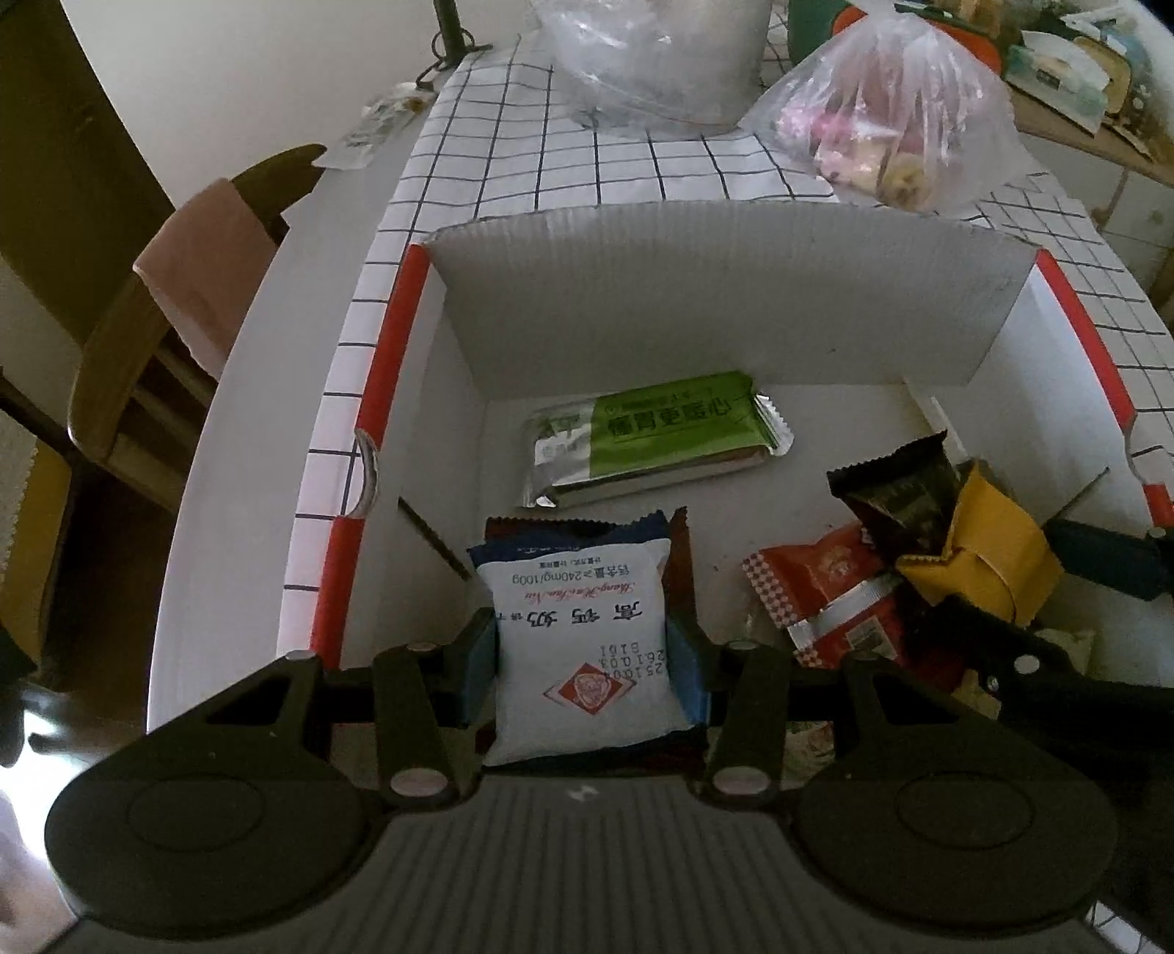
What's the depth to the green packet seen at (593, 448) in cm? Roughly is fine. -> 24 cm
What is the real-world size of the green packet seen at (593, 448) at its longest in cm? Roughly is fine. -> 12 cm
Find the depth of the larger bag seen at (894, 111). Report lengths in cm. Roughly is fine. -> 27 cm
